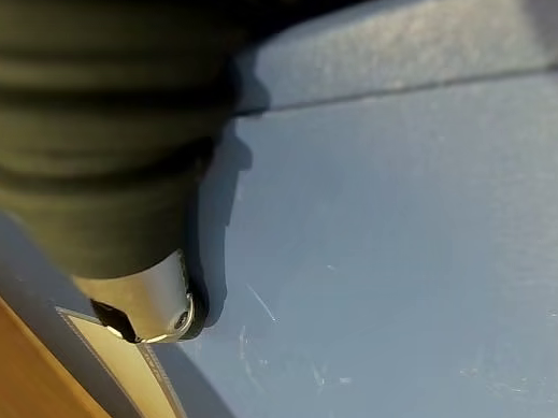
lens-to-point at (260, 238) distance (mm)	84
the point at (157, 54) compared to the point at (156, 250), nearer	point at (157, 54)
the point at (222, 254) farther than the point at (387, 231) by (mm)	26
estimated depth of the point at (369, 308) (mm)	77
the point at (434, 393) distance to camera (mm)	77
